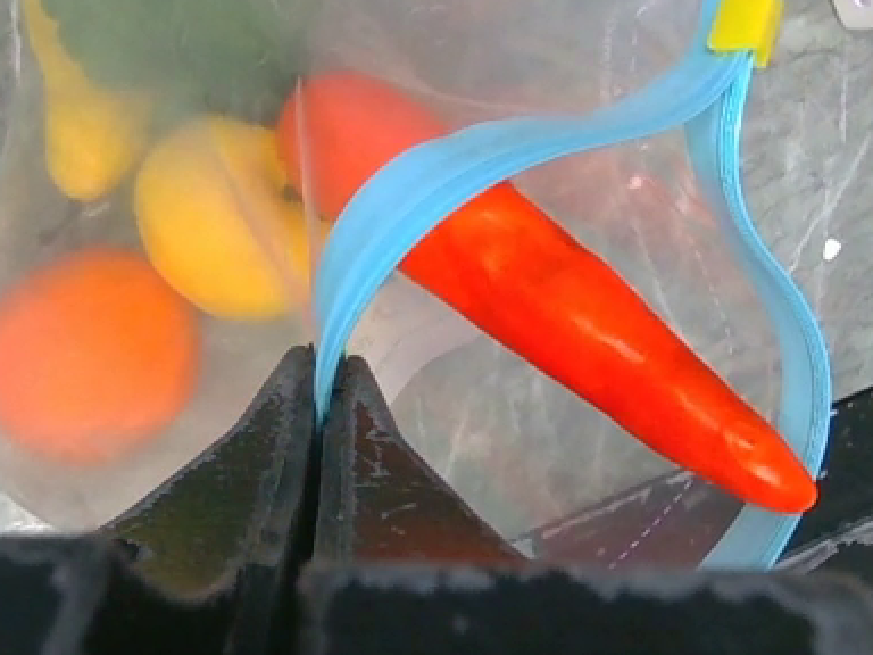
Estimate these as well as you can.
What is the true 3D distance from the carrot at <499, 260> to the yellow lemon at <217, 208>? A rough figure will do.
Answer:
approximately 97 mm
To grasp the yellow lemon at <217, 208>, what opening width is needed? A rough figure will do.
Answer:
approximately 51 mm
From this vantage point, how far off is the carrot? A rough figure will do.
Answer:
approximately 256 mm
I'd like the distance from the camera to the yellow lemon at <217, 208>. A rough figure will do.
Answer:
approximately 306 mm
